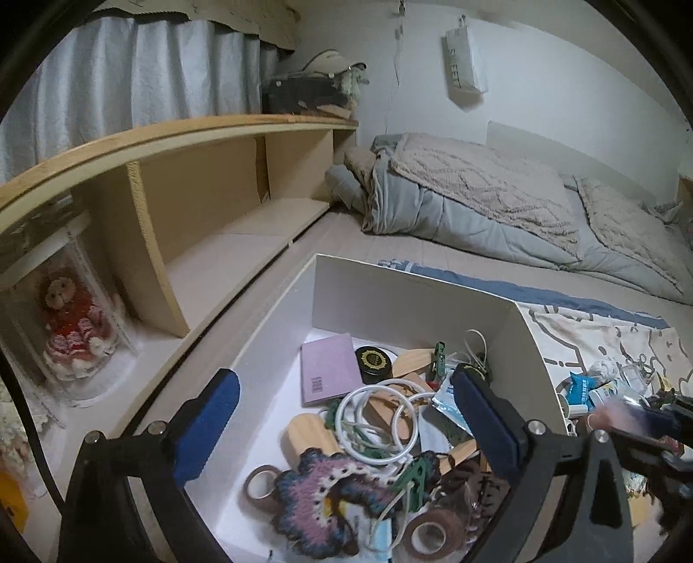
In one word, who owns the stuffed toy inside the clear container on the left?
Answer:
Unknown
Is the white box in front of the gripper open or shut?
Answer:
Open at the top
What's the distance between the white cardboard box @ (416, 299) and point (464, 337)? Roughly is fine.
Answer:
About 8 centimetres.
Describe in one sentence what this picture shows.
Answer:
A gripper is held over a white box of assorted small items, including tape rolls, a coiled white cable and a crocheted piece, in a room with a bed and a low wooden shelf.
